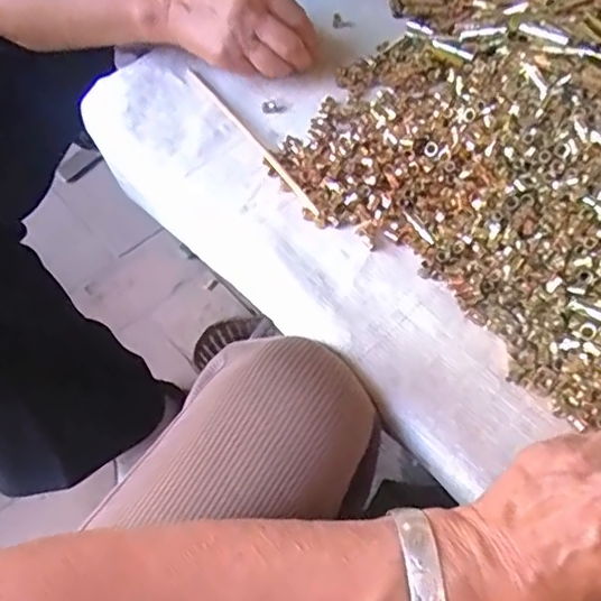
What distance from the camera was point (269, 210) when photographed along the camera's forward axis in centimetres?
47.7

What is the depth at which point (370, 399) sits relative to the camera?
15.41 inches

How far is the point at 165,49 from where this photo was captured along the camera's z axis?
1.901 ft

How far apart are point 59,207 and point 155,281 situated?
250 millimetres

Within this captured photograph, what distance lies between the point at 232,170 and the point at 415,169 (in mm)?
143

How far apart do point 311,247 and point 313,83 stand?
18.6cm

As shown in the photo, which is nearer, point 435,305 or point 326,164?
point 435,305

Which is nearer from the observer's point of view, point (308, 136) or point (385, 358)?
point (385, 358)

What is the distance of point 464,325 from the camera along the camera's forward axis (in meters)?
0.412

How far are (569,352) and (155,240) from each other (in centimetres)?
77.4

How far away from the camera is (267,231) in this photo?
46.2 centimetres

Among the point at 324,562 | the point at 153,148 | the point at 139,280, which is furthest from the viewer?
the point at 139,280

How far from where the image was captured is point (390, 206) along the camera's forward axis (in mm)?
457

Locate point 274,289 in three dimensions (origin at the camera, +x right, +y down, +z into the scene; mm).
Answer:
(-18, -7, 427)

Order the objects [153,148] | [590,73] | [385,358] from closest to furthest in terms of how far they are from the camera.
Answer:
1. [385,358]
2. [590,73]
3. [153,148]

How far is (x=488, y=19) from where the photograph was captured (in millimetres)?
546

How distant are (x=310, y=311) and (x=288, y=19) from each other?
25.2cm

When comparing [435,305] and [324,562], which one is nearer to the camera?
[324,562]

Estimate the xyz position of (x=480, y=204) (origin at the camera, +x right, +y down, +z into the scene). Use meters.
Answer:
(0.125, -0.067, 0.438)

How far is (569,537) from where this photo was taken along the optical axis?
275 millimetres

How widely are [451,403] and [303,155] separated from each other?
0.223 m

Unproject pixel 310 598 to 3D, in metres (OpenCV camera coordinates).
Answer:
(0.004, 0.121, 0.255)

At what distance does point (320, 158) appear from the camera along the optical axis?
0.479 meters
